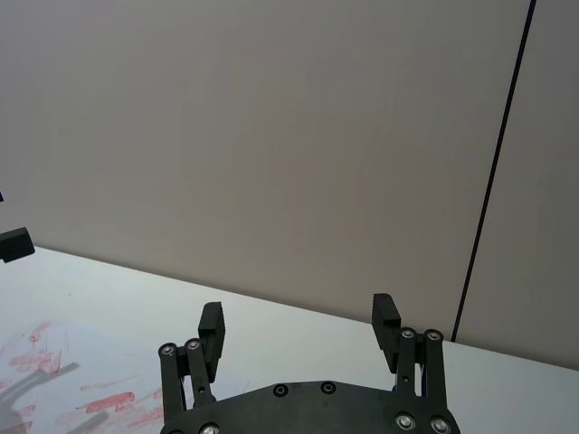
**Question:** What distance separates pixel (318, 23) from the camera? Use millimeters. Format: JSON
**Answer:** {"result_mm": 396}

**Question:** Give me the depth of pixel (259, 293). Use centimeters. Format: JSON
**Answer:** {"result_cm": 52.6}

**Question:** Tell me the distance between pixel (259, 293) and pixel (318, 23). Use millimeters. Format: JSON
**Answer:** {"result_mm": 363}

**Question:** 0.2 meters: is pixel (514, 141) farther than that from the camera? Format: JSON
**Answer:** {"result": true}

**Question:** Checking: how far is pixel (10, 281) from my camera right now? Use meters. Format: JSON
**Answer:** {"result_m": 0.517}

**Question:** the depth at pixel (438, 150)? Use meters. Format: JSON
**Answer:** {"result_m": 0.400}

